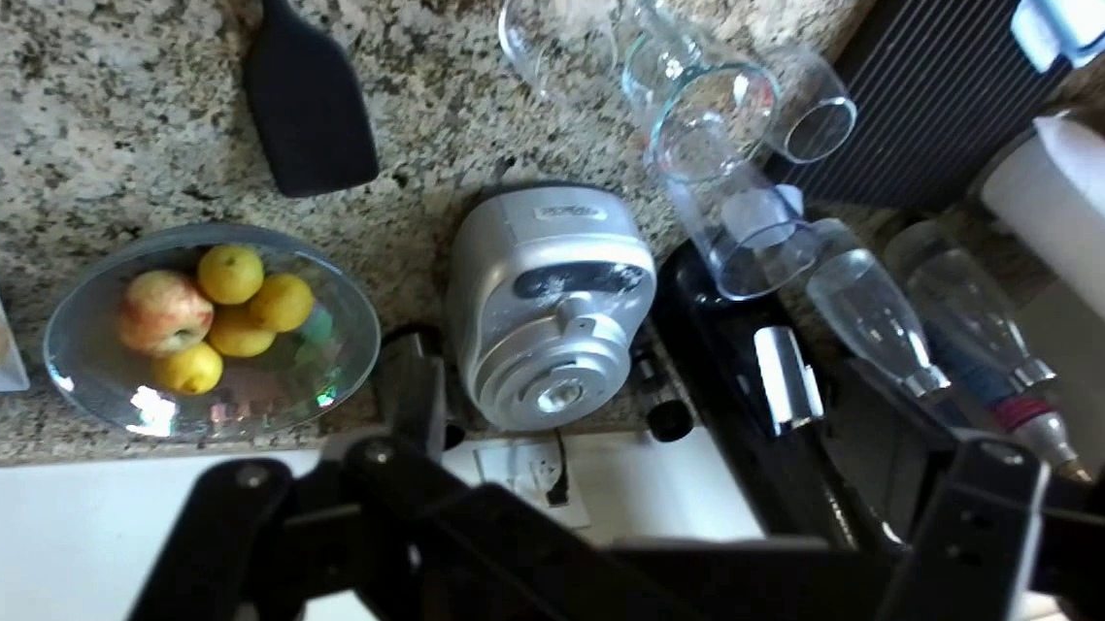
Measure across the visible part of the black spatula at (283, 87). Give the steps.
Real span: about 8.9 cm
Edge pixels: (248, 98), (350, 68)
Apparent span = sqrt((350 - 248)^2 + (98 - 68)^2) = 106 px
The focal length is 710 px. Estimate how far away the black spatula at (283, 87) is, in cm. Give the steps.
Distance from the camera = focal length * real span / apparent span = 710 * 8.9 / 106 = 59.6 cm
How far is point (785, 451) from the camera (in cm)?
74.8
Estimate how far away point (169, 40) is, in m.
0.550
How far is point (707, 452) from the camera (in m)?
1.040
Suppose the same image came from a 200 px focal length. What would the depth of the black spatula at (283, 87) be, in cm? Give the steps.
Distance from the camera = focal length * real span / apparent span = 200 * 8.9 / 106 = 16.8 cm
